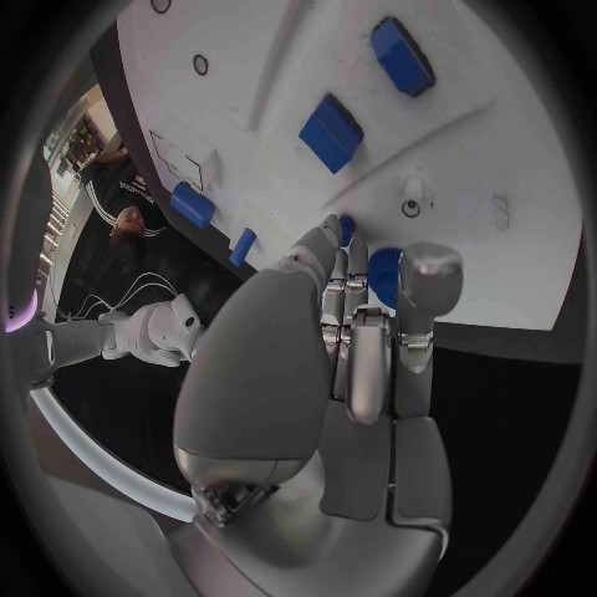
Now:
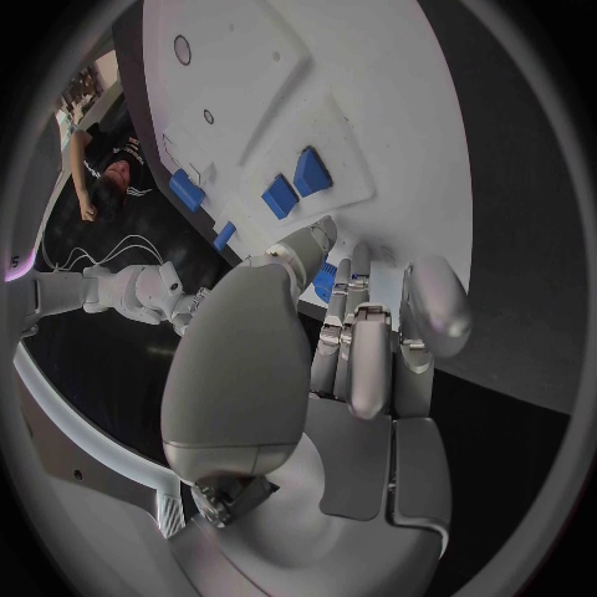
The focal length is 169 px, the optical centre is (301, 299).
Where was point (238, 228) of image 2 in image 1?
[258, 234]
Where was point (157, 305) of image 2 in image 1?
[173, 345]
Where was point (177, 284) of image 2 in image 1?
[193, 318]
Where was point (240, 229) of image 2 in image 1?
[262, 235]
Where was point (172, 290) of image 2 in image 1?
[187, 326]
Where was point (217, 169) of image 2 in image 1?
[222, 161]
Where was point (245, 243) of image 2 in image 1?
[269, 253]
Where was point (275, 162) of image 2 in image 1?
[313, 78]
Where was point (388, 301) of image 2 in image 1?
[481, 286]
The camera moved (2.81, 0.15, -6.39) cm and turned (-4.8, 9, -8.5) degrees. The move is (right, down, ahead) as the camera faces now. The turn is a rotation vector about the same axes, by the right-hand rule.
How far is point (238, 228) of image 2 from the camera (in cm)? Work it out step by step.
Same point in image 1: (258, 234)
Lens distortion: too large to triangulate
Estimated depth ≈ 23.9 cm
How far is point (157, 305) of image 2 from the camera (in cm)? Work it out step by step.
Same point in image 1: (173, 345)
Lens distortion: too large to triangulate
Estimated depth ≈ 29.8 cm
